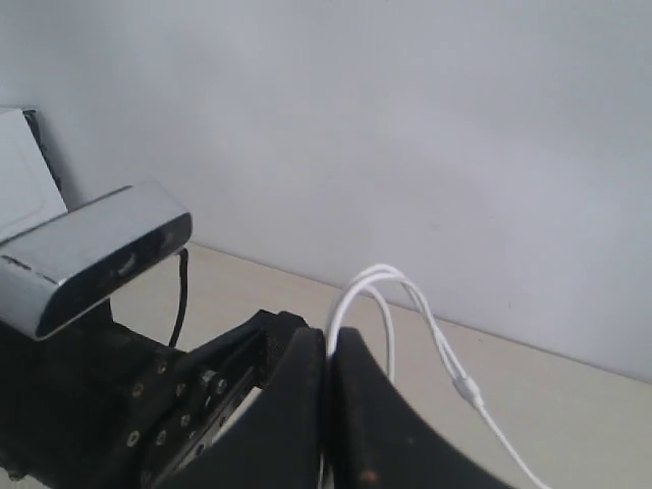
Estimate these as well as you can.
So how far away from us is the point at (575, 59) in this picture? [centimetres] 40.4 cm.
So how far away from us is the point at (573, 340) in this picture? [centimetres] 52.5 cm.
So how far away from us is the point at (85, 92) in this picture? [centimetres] 92.7 cm.
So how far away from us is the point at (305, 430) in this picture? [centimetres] 7.5 cm.
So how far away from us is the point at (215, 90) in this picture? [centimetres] 69.5 cm.
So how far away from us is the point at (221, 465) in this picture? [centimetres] 6.5 cm.
